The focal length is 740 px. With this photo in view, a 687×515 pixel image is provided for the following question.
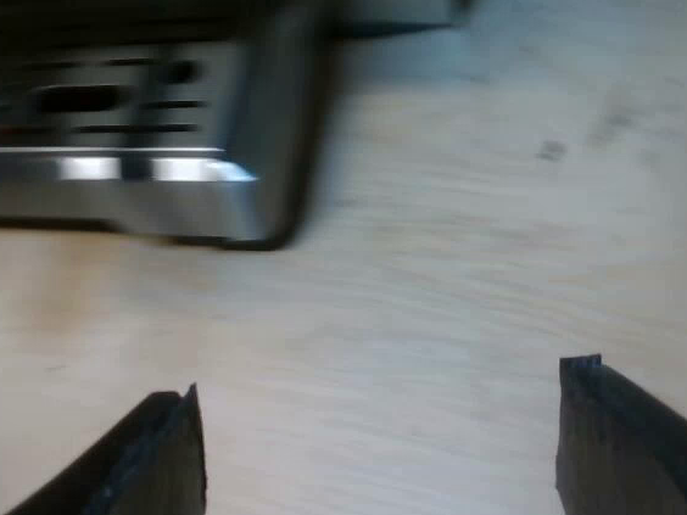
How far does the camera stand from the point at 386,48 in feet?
1.501

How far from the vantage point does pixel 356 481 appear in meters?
0.313

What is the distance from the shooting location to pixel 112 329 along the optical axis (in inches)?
15.04

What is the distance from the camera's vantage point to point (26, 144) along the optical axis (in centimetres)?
38.7

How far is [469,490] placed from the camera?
0.301 m

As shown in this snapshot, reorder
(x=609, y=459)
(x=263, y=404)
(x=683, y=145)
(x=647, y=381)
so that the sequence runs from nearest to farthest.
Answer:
(x=609, y=459) < (x=647, y=381) < (x=263, y=404) < (x=683, y=145)

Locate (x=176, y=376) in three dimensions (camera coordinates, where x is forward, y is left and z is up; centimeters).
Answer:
(35.9, 8.0, -5.7)

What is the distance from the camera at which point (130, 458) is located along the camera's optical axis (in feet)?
0.290

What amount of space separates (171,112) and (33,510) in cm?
32.0

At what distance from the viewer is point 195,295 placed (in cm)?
38.3

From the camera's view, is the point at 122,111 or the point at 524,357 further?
the point at 122,111

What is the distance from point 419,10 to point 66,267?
9.90 inches

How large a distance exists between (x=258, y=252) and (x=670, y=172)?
211mm

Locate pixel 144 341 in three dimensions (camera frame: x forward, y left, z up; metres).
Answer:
(0.374, 0.099, -0.042)

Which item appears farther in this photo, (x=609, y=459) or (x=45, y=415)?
(x=45, y=415)

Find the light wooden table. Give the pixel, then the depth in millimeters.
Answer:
[475, 203], 379 millimeters

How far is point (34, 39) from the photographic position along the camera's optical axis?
0.435 m

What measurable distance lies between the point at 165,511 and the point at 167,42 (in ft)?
1.159
